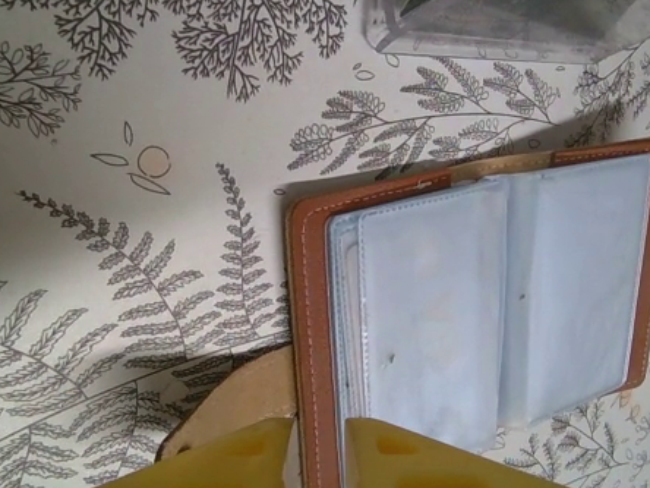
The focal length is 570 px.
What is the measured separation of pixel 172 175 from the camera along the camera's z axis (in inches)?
5.12

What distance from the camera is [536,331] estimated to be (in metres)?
0.201

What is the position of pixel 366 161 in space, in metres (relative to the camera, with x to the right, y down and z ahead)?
(0.012, -0.023, 0.161)

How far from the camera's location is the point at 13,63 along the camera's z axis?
0.107 m

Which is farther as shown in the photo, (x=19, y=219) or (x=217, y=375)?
(x=217, y=375)

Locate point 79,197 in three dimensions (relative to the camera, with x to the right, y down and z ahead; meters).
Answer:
(-0.052, -0.010, 0.120)

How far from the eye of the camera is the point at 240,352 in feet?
0.499

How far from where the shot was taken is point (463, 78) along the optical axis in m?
0.174

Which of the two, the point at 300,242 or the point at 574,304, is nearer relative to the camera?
the point at 300,242

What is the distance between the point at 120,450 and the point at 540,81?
0.172m

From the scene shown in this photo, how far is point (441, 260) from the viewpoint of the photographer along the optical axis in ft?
0.560

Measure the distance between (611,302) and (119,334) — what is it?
176 millimetres

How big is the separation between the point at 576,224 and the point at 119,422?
0.156 meters

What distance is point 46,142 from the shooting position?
0.114 meters

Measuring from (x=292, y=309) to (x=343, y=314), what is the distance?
1.4 centimetres

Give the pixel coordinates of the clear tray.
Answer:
[526,13]

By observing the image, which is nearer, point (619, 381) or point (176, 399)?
point (176, 399)

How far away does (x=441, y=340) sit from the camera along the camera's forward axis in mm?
179
